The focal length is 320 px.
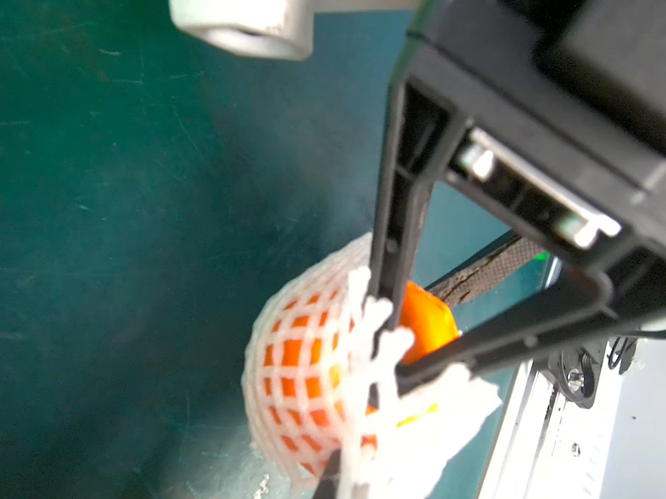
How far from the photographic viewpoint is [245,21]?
7.9 centimetres

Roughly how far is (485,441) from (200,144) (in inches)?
8.58

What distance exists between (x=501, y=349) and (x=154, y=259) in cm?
12.5

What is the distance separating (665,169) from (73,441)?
0.554ft

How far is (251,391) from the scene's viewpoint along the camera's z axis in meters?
0.11

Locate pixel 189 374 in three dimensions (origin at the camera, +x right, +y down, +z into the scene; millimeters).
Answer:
(-55, 46, 132)

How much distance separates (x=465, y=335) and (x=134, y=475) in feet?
0.41

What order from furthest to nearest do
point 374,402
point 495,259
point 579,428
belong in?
point 579,428, point 495,259, point 374,402

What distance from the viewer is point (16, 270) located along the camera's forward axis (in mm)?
117

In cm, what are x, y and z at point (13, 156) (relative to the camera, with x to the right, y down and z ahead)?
(-10.4, -2.9, 12.2)

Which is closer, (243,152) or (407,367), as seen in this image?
(407,367)

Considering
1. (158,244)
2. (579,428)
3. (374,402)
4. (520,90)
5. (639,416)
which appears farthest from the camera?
(639,416)

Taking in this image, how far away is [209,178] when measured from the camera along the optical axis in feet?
0.47

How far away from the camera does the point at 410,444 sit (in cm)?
7.8

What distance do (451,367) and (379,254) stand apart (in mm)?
35

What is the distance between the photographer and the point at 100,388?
0.12 meters

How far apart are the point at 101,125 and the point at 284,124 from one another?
6.9 cm

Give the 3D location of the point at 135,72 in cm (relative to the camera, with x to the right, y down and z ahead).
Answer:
(-7.5, -6.4, 14.0)

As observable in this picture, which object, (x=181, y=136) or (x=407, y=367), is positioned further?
(x=181, y=136)

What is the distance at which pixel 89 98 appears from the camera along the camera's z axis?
132 millimetres

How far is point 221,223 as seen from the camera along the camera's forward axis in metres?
0.14

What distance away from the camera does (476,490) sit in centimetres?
18.1

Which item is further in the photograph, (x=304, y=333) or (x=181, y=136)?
(x=181, y=136)
